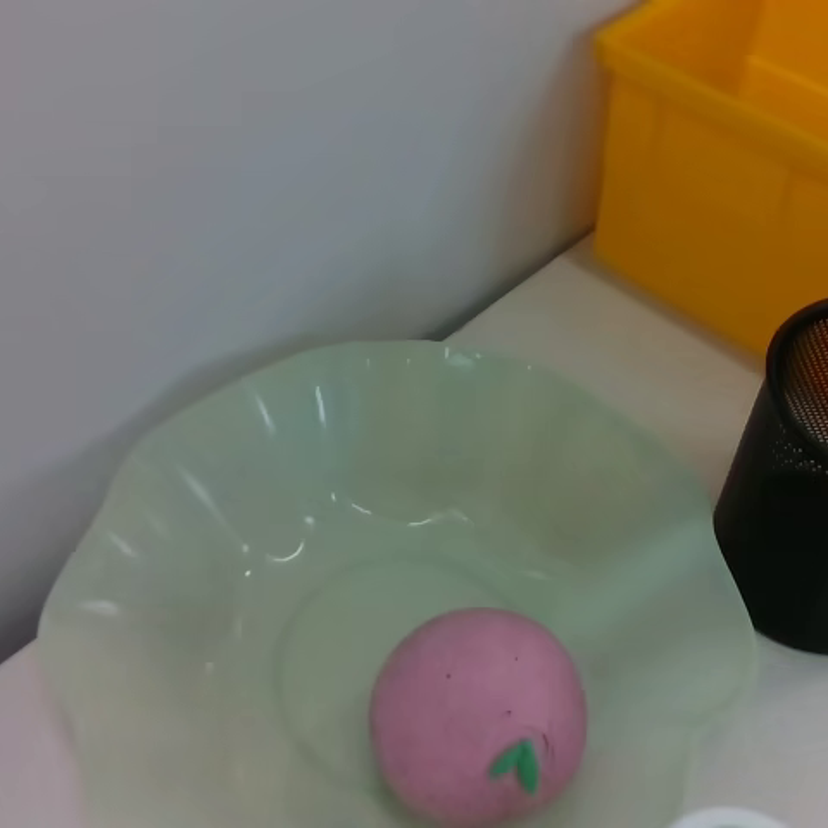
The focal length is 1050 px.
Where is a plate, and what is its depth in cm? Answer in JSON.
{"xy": [257, 520], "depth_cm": 39.8}
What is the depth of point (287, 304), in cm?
40.5
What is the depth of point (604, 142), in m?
0.466
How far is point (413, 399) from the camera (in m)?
0.406
